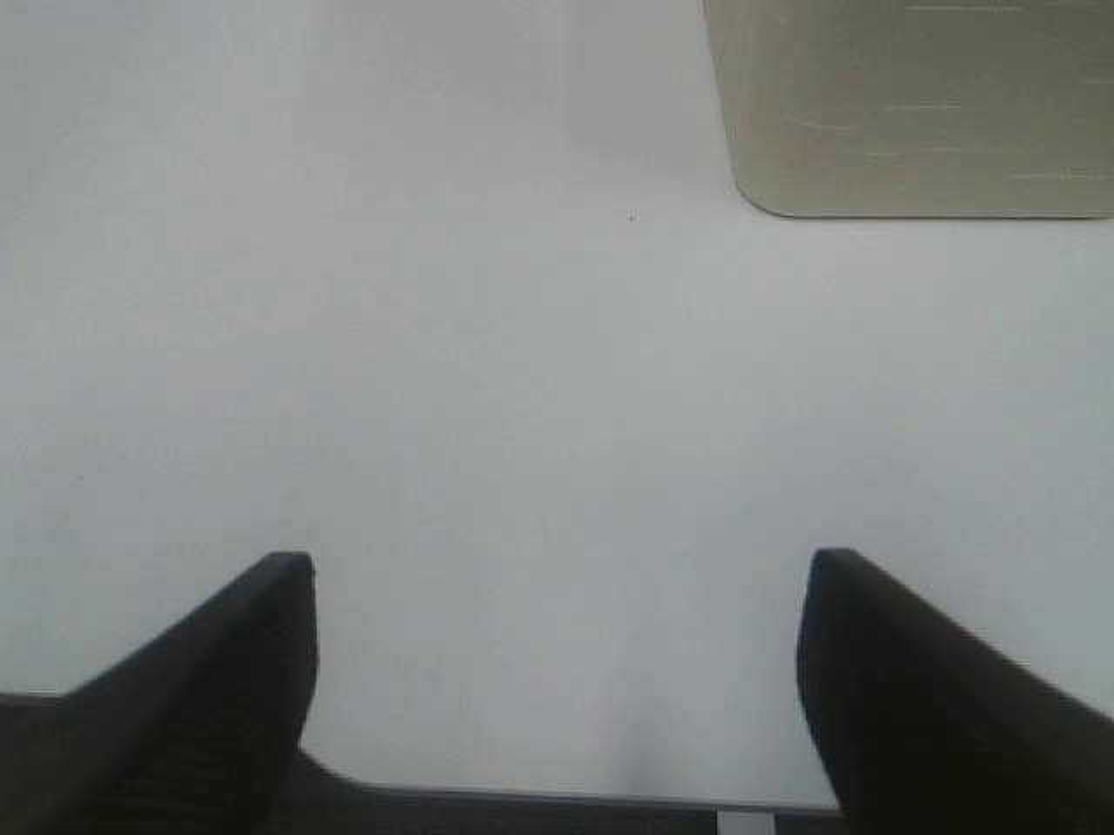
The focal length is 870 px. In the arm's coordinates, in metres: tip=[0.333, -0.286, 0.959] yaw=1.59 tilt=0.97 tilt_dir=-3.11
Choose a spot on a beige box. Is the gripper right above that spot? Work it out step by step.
Beige box: pixel (905, 105)
Where the gripper would land: (557, 834)
Error right in the picture ≈ 0.155 m
Error up in the picture ≈ 0.277 m
Picture right, in the arm's axes = (cos(yaw), sin(yaw)) = (cos(1.59), sin(1.59)) = (-0.019, 1.000)
Picture up, in the arm's axes = (-sin(yaw), cos(yaw)) = (-1.000, -0.019)
Move = error right × picture right + error up × picture up = 0.155 × (-0.019, 1.000) + 0.277 × (-1.000, -0.019) = (-0.280, 0.150) m
New position = tip + move = (0.333, -0.286) + (-0.280, 0.150) = (0.053, -0.136) m
Distance to move = √((-0.280)² + 0.150²) = 0.318 m
Lined up (within 0.02 m)? 0.318 ≥ 0.02, so no
